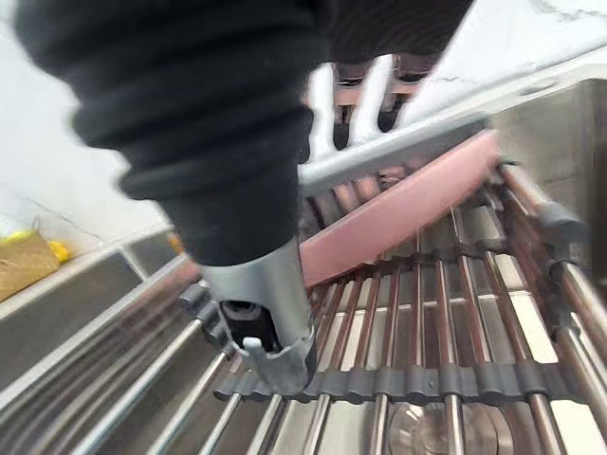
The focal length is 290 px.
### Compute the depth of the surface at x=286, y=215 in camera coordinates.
It's roughly 68 mm from the lens.

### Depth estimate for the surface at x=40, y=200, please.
The depth is 753 mm.

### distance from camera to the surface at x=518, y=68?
I'd estimate 352 mm.

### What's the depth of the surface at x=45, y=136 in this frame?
The depth is 639 mm.

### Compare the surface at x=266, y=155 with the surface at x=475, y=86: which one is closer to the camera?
That's the surface at x=266, y=155.

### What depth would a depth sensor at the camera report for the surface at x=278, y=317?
Roughly 75 mm.

